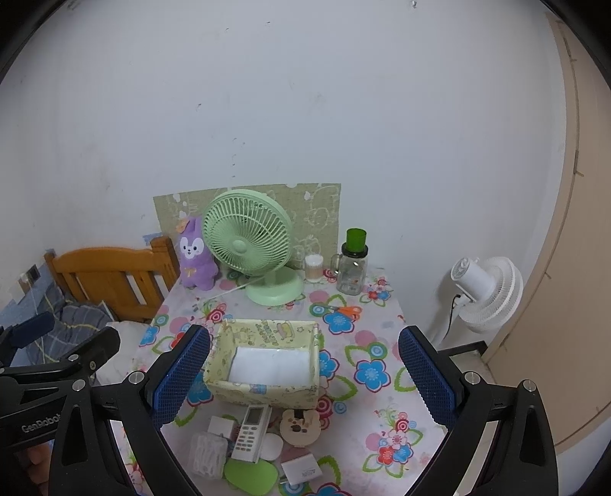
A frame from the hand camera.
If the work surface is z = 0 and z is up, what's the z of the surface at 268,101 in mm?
521 mm
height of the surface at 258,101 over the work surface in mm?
524 mm
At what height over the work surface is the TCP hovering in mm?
345 mm
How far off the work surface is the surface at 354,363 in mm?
0 mm
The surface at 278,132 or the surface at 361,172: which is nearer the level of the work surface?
The surface at 361,172
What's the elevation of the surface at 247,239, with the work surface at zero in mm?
227 mm
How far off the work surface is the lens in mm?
446 mm
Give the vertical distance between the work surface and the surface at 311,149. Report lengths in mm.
381 mm
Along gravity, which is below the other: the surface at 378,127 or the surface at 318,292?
The surface at 318,292
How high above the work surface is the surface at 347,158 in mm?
355 mm
